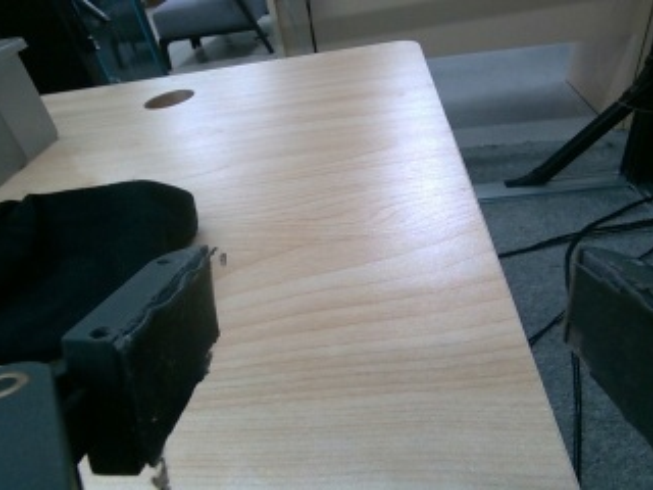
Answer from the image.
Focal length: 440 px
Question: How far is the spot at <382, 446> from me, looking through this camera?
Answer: It's roughly 13.2cm from the lens.

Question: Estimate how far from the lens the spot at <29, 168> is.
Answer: 35.8cm.

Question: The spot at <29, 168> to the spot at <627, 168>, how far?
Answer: 135.8cm or so.

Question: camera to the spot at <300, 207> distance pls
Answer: It's 24.2cm away.

